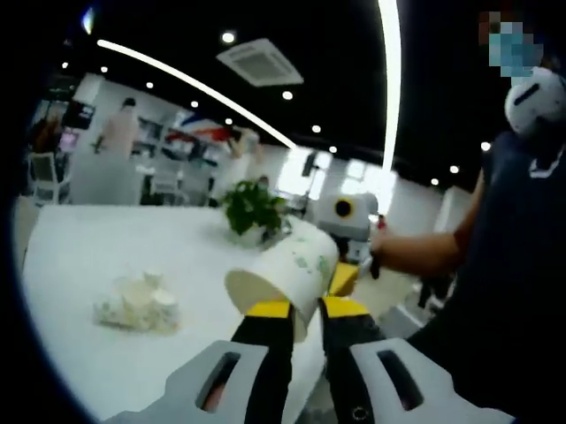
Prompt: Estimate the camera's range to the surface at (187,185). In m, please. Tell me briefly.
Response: Estimated at 2.71 meters.

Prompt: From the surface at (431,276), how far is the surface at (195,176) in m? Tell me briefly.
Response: I'd say 3.48 meters.

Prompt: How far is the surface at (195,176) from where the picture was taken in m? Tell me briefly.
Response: I'd estimate 2.90 meters.

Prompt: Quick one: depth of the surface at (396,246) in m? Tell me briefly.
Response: It's about 0.33 meters away.

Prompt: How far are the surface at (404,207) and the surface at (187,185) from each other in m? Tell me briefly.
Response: roughly 5.46 meters

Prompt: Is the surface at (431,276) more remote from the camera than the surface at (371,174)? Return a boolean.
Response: false

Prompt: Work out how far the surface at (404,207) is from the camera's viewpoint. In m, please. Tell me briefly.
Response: It's roughly 5.02 meters from the lens.

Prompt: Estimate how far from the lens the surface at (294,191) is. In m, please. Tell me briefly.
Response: It's 5.95 meters away.

